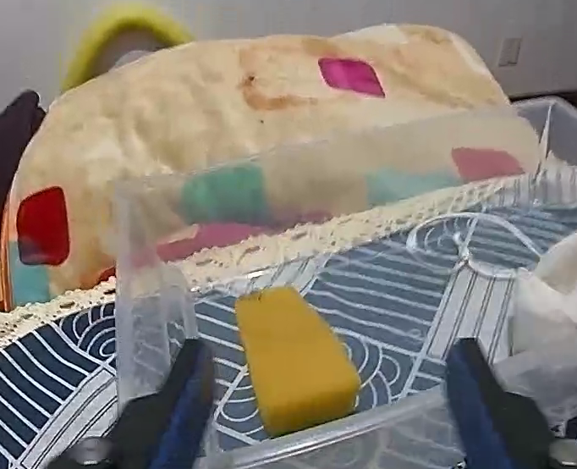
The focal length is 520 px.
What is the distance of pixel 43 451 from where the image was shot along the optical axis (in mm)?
216

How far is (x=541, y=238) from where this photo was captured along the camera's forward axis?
0.935 ft

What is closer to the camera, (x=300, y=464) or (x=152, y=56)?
(x=300, y=464)

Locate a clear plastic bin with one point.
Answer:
[333, 438]

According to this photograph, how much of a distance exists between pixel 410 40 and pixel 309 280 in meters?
0.630

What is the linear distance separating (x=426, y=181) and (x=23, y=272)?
0.447 m

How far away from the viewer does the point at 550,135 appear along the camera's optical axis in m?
0.287

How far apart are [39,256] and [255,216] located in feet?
1.216

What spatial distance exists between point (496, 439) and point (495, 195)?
27.1 cm

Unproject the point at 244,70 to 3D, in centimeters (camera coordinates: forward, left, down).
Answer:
(68.6, 6.2, -22.3)

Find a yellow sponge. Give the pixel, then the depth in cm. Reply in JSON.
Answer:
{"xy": [295, 357], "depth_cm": 20.4}

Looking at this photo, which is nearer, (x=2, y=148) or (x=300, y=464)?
(x=300, y=464)

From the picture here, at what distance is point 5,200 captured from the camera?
583 mm

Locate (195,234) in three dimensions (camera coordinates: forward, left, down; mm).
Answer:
(275, 49, 0)

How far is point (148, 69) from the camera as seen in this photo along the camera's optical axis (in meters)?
0.688

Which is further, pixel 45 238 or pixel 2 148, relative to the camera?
pixel 2 148

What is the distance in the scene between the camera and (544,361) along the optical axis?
0.144m

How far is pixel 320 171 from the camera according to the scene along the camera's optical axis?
0.889 feet

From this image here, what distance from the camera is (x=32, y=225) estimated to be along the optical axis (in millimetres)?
549
